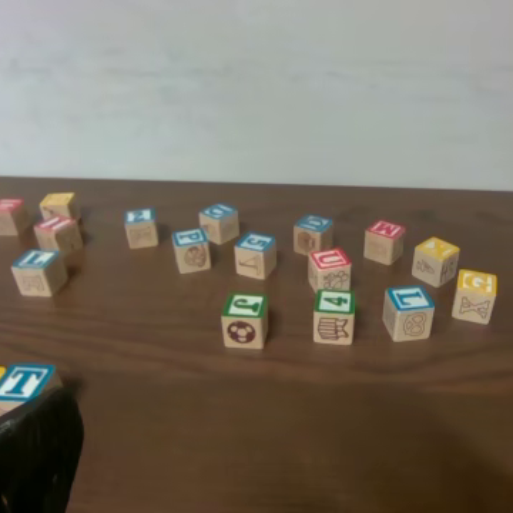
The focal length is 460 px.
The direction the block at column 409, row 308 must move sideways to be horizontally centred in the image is left.
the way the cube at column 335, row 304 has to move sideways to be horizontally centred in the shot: left.
